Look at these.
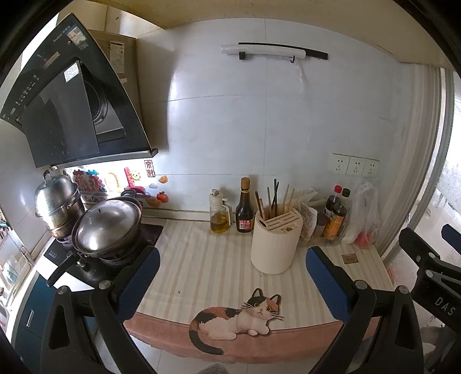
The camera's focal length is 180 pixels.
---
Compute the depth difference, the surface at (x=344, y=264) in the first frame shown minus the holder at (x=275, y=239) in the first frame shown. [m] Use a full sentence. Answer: The distance from the camera to the surface at (x=344, y=264) in the first frame shown exceeds that to the holder at (x=275, y=239) in the first frame shown by 0.090 m.
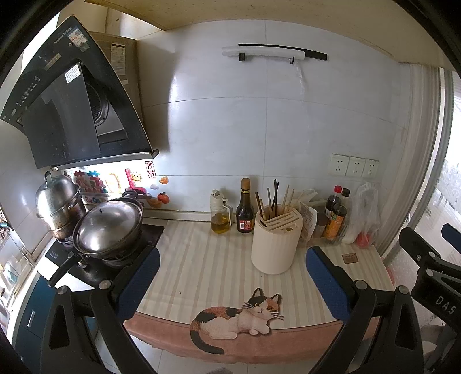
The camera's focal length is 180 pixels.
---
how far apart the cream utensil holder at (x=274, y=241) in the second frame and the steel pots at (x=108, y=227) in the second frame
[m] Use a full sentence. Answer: A string stretched from the cream utensil holder at (x=274, y=241) in the second frame to the steel pots at (x=108, y=227) in the second frame would measure 0.568 m.
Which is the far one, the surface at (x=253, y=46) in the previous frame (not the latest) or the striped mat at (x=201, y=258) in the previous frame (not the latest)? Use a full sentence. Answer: Of the surface at (x=253, y=46) in the previous frame (not the latest) and the striped mat at (x=201, y=258) in the previous frame (not the latest), the more distant from the viewpoint is the striped mat at (x=201, y=258) in the previous frame (not the latest).
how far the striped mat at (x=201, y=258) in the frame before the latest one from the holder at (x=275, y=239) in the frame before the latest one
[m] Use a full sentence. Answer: The holder at (x=275, y=239) in the frame before the latest one lies at a distance from the striped mat at (x=201, y=258) in the frame before the latest one of about 0.300 m.
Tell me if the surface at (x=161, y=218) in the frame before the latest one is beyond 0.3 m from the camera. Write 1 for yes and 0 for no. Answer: 1
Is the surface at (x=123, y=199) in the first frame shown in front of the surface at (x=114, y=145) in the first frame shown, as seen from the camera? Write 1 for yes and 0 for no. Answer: 0
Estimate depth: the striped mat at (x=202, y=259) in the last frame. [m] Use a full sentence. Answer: The striped mat at (x=202, y=259) in the last frame is at a depth of 0.619 m.
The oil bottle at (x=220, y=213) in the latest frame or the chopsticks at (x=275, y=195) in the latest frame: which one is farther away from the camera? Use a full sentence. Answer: Between the oil bottle at (x=220, y=213) in the latest frame and the chopsticks at (x=275, y=195) in the latest frame, the object deeper in the scene is the oil bottle.
